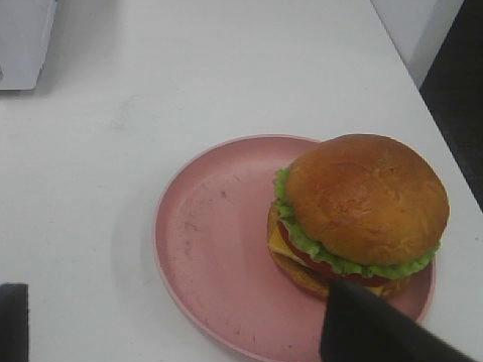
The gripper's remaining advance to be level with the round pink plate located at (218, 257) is 244 millimeters.
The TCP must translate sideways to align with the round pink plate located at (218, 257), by 38 millimeters to the right.
